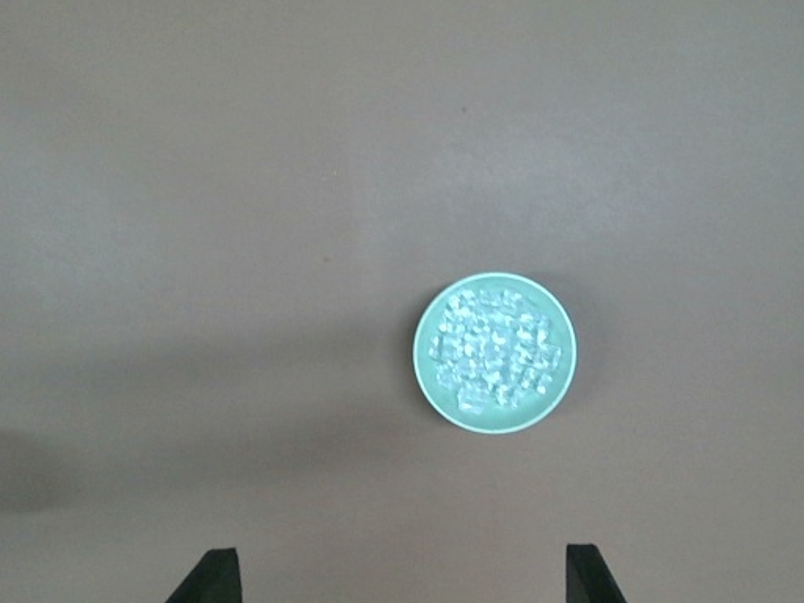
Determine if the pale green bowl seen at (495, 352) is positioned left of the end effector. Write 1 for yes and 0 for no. 0
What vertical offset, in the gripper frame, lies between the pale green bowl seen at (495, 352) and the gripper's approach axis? up by 0.6 cm
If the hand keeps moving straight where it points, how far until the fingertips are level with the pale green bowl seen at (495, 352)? ~37.2 cm
